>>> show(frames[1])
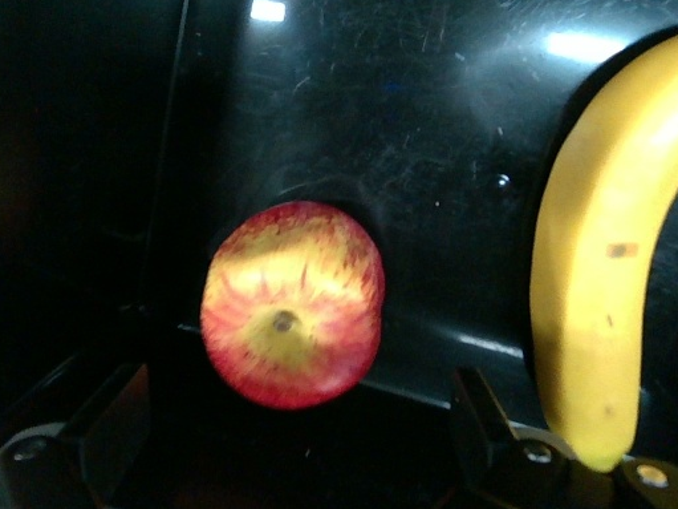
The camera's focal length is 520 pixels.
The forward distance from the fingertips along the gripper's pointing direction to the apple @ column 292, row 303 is 0.6 centimeters.
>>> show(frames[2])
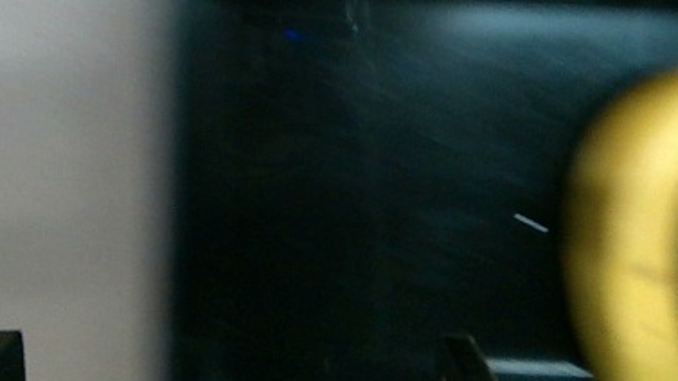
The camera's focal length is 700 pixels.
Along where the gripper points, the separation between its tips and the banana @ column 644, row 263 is 12.5 centimeters.
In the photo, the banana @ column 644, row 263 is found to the right of the gripper.
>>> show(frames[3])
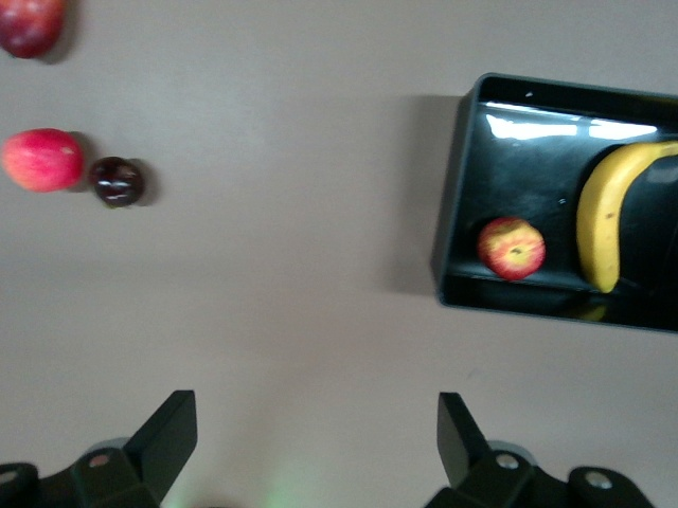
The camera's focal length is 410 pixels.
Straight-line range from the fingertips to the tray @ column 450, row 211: 31.1 centimeters.
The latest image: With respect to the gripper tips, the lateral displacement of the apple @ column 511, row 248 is 20.0 centimeters to the right.
